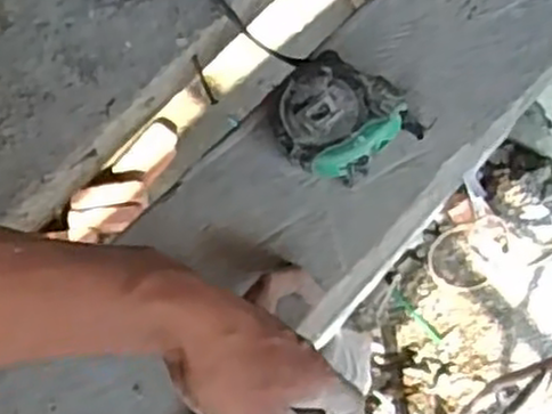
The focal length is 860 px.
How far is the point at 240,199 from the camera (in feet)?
1.73

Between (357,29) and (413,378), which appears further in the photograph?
(413,378)

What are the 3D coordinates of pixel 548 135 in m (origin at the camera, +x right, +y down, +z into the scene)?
(0.803, -0.212, 2.519)

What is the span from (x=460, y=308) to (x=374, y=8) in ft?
6.92

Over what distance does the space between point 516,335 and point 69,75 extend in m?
2.22

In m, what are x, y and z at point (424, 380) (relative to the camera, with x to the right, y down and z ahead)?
(0.429, 0.499, 2.485)

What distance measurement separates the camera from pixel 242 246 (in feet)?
1.70

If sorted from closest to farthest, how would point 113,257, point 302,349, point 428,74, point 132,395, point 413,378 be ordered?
1. point 113,257
2. point 302,349
3. point 132,395
4. point 428,74
5. point 413,378

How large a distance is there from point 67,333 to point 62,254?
0.108 ft

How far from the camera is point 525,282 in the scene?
2.60 metres

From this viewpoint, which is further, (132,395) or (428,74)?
(428,74)

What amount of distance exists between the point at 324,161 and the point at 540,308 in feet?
7.37

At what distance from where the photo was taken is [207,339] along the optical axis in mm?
390

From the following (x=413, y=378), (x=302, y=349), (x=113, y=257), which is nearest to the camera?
(x=113, y=257)

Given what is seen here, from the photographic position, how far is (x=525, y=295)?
101.72 inches

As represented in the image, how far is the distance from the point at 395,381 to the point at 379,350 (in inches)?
4.43

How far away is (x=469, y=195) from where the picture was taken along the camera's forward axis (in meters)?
2.55

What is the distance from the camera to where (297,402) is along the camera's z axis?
0.42 meters

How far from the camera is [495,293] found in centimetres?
259.2

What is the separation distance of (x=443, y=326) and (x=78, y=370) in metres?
2.17

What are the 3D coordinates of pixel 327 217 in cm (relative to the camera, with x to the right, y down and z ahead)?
(3.1, 0.6, 52.1)

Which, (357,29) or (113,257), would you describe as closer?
(113,257)

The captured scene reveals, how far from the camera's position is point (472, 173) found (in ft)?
8.45
